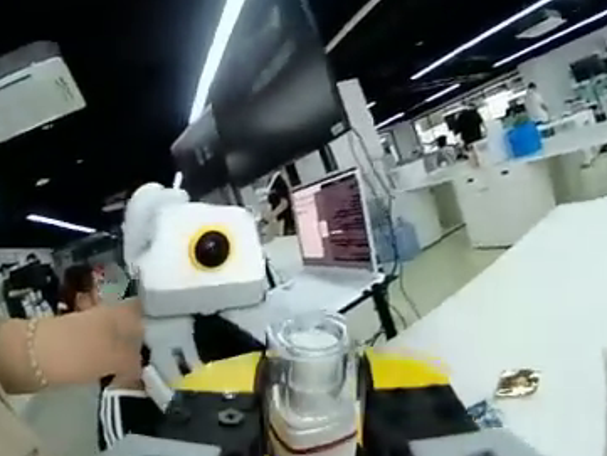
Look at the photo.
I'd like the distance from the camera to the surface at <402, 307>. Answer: 261.9 cm.
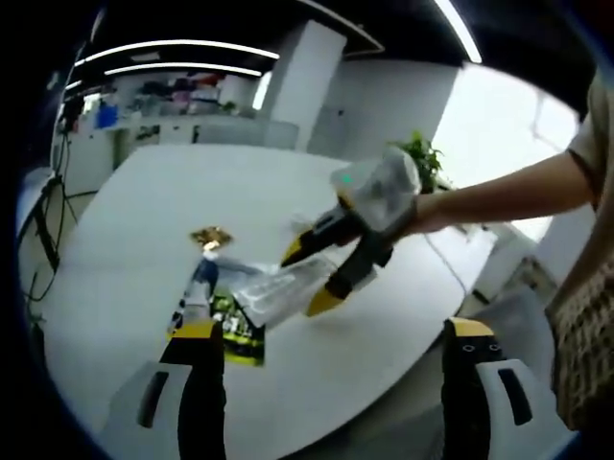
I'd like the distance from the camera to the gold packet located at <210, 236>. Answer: 31.2 cm.
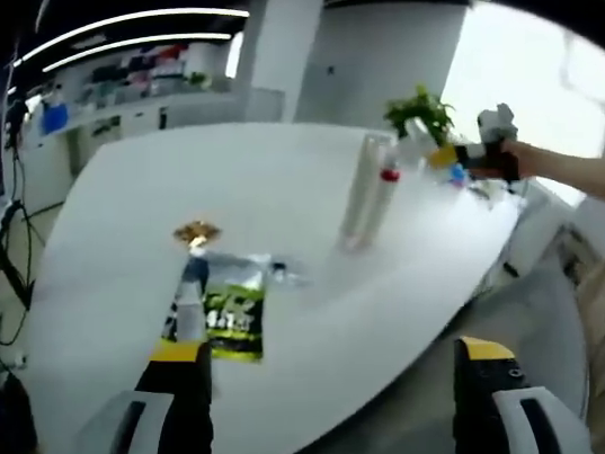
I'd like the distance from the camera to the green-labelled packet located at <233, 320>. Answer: 24.5 cm.
